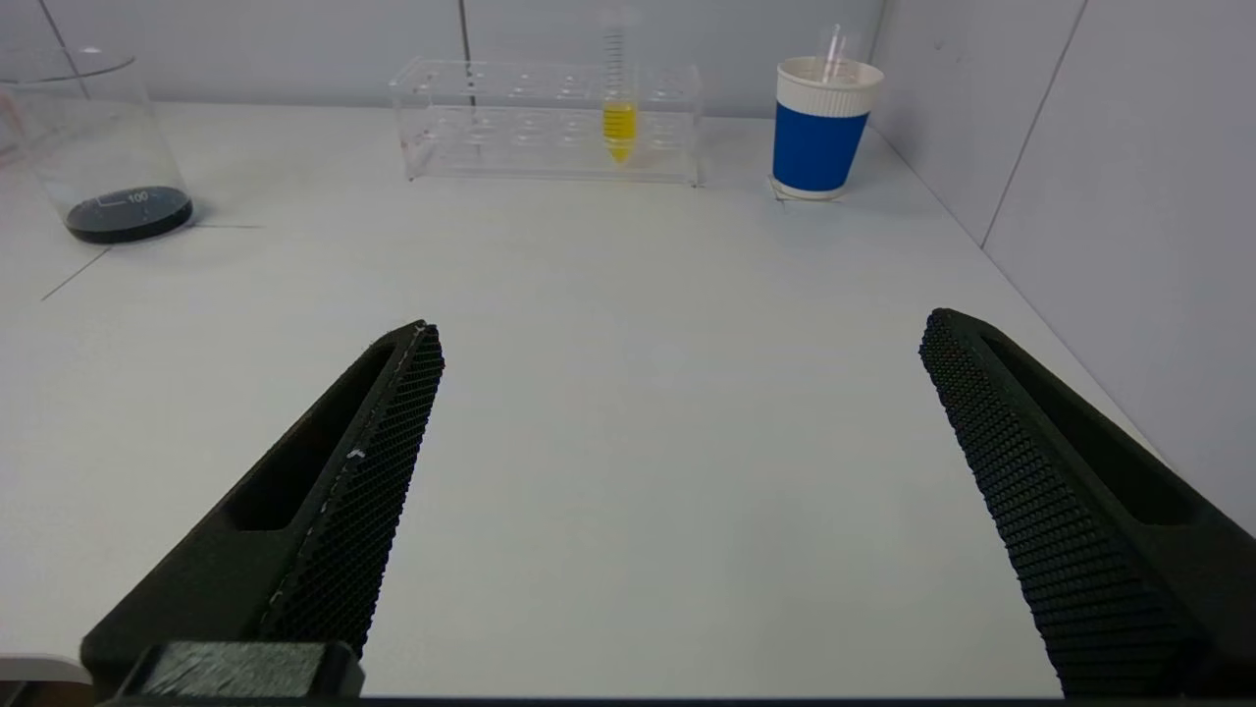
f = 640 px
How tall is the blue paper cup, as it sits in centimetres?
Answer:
It stands 8.9 centimeters high.
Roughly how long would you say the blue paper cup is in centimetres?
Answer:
around 8.9 centimeters
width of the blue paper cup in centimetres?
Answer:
6.3 centimeters wide.
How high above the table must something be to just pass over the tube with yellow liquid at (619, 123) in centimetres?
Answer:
It reaches 7.8 centimeters.
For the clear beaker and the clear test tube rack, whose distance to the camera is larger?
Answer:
The clear test tube rack is the farther one.
